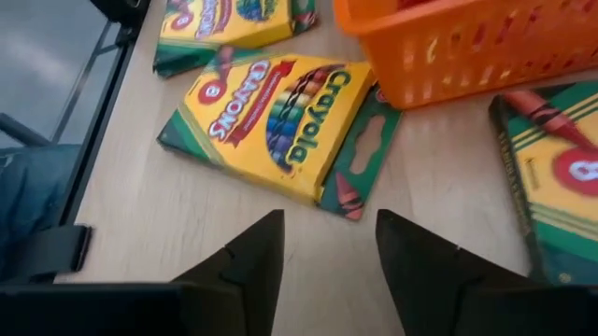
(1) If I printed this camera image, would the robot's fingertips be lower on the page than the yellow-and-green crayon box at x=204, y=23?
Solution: yes
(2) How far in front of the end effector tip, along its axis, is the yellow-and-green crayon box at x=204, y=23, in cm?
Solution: approximately 13.1 centimetres
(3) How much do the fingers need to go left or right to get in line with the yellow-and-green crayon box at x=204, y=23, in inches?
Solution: 3.0 inches left
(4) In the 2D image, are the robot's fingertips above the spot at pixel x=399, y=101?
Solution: no
